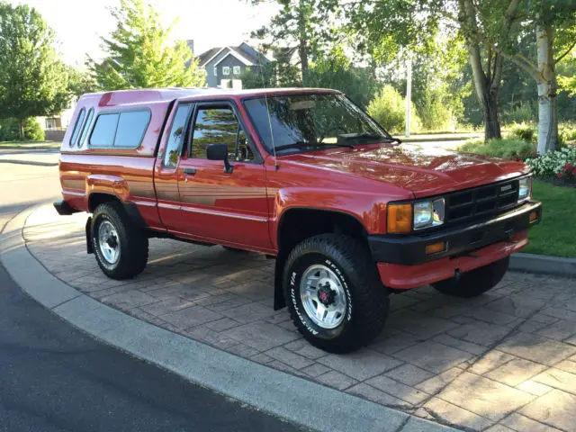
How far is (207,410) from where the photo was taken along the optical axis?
12.2ft

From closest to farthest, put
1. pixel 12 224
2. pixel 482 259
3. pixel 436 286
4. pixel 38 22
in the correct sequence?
1. pixel 482 259
2. pixel 436 286
3. pixel 12 224
4. pixel 38 22

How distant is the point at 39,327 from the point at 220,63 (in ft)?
232

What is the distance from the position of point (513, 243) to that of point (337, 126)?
198 cm

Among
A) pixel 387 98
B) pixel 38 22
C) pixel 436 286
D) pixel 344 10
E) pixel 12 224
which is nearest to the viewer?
pixel 436 286

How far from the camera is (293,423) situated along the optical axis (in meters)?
3.54

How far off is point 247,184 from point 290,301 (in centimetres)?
106

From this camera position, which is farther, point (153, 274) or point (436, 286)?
point (153, 274)

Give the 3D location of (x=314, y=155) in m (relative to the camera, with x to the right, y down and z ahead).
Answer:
(0.22, -0.51, 4.97)

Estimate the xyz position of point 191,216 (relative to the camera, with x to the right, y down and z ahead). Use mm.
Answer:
(-922, 4, 5672)

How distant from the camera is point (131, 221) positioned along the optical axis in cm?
647

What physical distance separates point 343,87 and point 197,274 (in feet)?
133

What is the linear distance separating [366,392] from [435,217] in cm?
127

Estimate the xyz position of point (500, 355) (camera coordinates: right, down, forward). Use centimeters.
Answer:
(153, 100, 427)

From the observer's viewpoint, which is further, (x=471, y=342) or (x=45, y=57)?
(x=45, y=57)

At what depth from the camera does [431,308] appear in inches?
212

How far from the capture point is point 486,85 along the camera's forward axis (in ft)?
52.4

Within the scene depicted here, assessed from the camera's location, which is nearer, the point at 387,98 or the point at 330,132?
the point at 330,132

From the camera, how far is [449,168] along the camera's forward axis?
4.45 meters

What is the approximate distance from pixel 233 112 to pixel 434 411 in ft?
9.95

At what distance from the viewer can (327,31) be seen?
13398mm

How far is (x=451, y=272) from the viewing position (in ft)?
13.8

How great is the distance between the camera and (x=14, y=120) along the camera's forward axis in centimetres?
5097
